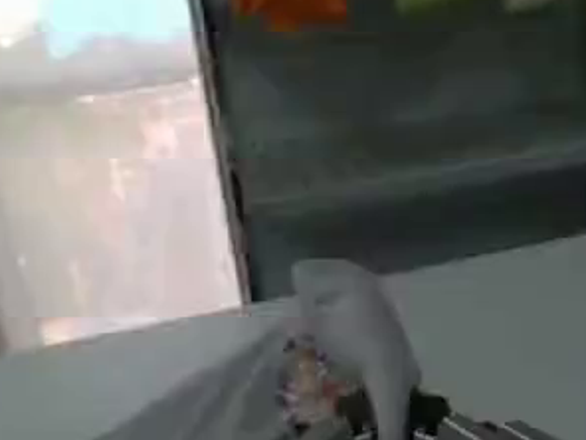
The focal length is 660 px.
Question: Where along the depth axis is the surface at (52, 26), counting from the camera? Report lengths in m.
Answer: 1.58 m

Question: Guess how far the surface at (416, 300) is from the lens. Report lengths in m.
Answer: 0.57 m

Question: The surface at (476, 38) — depth? Report lengths in m.
Answer: 1.50 m

Question: How far do you reckon the surface at (341, 211) is from the surface at (127, 129)? Report lengths in m.
Answer: 0.57 m

Question: Is the surface at (127, 129) located more distant from the camera compared to the surface at (565, 397)? (Y/N)
Answer: Y

Question: How far into the scene is the surface at (113, 68), counting from the camera? Report lengths in m.
Answer: 1.61 m

